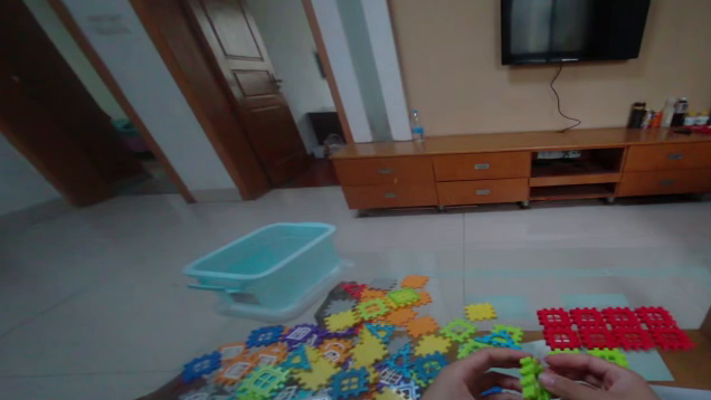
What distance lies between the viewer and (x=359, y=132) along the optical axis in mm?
2286

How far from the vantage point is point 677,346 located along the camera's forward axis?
367 millimetres

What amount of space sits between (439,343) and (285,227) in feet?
1.695

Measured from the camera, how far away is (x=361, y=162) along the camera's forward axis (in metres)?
2.003

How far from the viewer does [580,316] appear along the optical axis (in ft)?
1.567

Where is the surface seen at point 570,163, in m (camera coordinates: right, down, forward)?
(1.352, -0.344, 2.008)

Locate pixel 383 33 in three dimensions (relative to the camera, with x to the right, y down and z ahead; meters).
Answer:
(0.165, -1.084, 1.942)

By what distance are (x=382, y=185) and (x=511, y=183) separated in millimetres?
713

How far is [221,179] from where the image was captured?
9.923 feet

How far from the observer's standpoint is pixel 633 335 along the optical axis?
0.405 meters

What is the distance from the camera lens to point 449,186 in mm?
1907

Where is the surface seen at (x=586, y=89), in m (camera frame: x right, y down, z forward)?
(1.269, -0.847, 1.780)

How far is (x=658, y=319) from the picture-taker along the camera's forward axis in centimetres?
41.8

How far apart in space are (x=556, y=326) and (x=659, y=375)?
0.165 m

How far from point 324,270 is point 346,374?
0.326 meters

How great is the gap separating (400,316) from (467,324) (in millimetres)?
124

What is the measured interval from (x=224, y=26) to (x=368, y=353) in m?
2.925

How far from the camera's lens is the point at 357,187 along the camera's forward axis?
207.7cm
